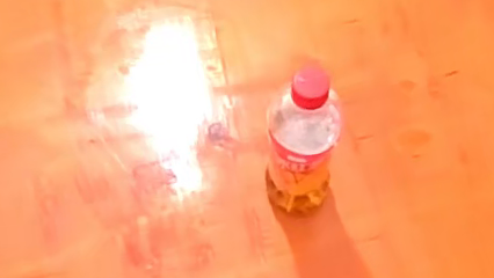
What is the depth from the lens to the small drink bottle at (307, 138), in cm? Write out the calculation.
Edges: (306, 64), (301, 211)
Actual size across the view ≈ 13.7 cm
Apparent size = √((306 − 301)² + (211 − 64)²) = 147 px
Focal length ≈ 680 px
Depth = focal length × actual size ÷ apparent size = 680 × 13.7 ÷ 147 = 63.4 cm
